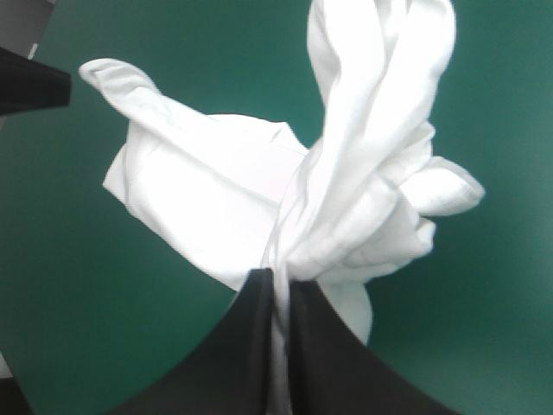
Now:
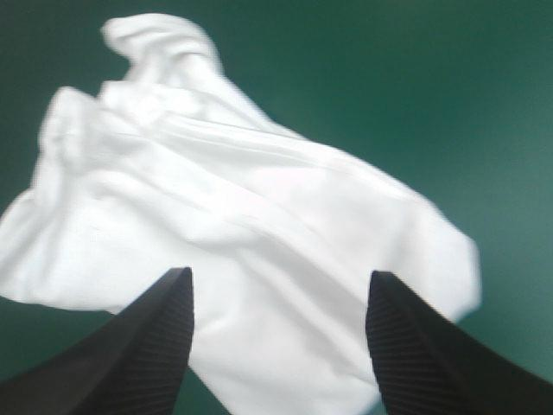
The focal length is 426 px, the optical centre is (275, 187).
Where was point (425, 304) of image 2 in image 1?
on the gripper
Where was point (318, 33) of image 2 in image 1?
[232, 59]
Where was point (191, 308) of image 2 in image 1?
on the gripper
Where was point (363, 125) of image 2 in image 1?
[268, 99]
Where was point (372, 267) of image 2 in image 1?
[289, 177]
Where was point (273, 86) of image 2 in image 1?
[214, 100]
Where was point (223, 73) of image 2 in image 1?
[185, 105]
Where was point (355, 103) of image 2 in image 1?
[261, 89]
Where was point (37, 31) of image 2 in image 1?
[73, 130]
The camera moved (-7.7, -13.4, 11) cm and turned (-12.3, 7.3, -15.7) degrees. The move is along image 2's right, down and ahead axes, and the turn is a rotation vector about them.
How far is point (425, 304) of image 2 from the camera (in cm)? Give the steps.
Same point in image 1: it moves with the camera, so can't triangulate
Estimated depth ≈ 9.8 cm
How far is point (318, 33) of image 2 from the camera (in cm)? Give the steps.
Same point in image 1: (232, 59)
Lens distortion: small
With the camera's turn undone = (232, 59) rotated by (12.3, -7.3, 15.7) degrees = (224, -67)
Shift in y = -67 - 33 = -100 px
Pixels from centre = -67 - 187 = -254 px
Depth = (focal length * move down - pixels from centre * move ahead) / shift = (426 * (-13.4) - (-254) * 11) / (-100) = (-5708.4 - (-2794)) / (-100) = -2914.4 / (-100) = 29.1 cm
